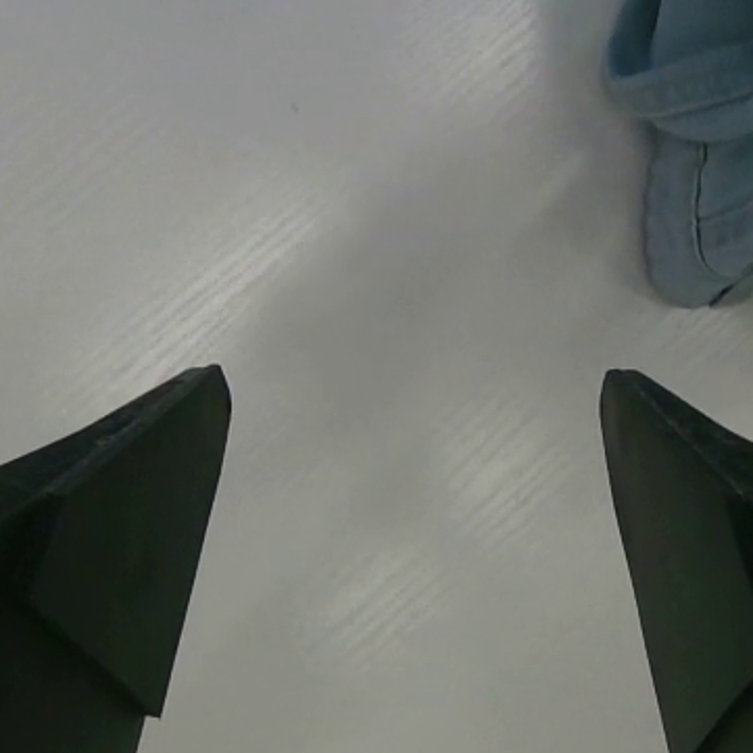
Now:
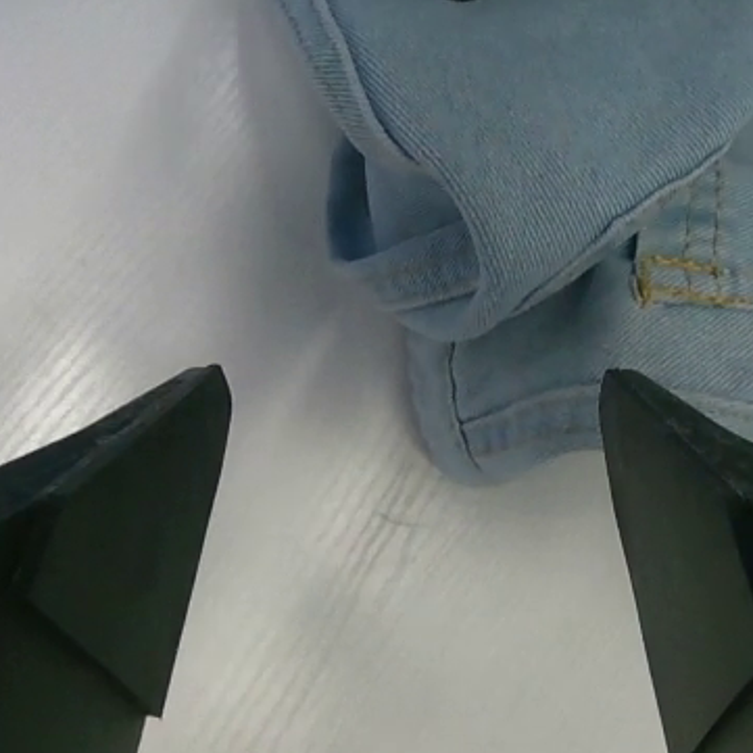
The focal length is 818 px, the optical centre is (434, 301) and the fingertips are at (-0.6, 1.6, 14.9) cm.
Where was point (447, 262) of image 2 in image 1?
[729, 72]
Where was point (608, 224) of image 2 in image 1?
out of view
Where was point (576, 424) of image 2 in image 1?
out of view
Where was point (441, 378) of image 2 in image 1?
[687, 185]
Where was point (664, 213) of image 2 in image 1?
out of view
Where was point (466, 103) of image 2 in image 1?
out of view
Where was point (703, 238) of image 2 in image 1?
out of view
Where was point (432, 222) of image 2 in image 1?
[720, 40]
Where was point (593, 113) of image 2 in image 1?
out of view
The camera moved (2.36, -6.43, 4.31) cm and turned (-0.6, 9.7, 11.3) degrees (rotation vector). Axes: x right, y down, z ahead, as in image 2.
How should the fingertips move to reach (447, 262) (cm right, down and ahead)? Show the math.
Match in image 1: (729, 72)
Lens distortion: small
With the camera's turn undone = (729, 72) rotated by (0.6, -9.7, -11.3) degrees = (533, 34)
Shift in y = 34 - 262 = -228 px
Pixels from centre = 34 - 301 = -267 px
Depth = (focal length * move down - pixels from centre * move ahead) / shift = (818 * (-6.43) - (-267) * 4.31) / (-228) = (-5259.74 - (-1150.77)) / (-228) = -4108.97 / (-228) = 18.0 cm
Right of the camera = (x - centre x) * depth / focal length = (447 - 434) * 18.0 / 818 = 0.3 cm
Down from the camera = (y - centre y) * depth / focal length = (262 - 301) * 18.0 / 818 = -0.9 cm
Offset = (right, down, depth) - fingertips = (0.3, -0.9, 18.0) - (-0.6, 1.6, 14.9) = (0.9, -2.5, 3.1) cm
Is that point where the fingertips would close? no
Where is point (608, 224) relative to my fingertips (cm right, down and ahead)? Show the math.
Match in image 1: out of view, so can't triangulate
Depth ~ 15.3 cm
Right of the camera = (x - centre x) * depth / focal length = (608 - 434) * 15.3 / 818 = 3.3 cm
Down from the camera = (y - centre y) * depth / focal length = (224 - 301) * 15.3 / 818 = -1.4 cm
Offset = (right, down, depth) - fingertips = (3.3, -1.4, 15.3) - (-0.6, 1.6, 14.9) = (3.9, -3.0, 0.4) cm
Is that point where the fingertips would close? no
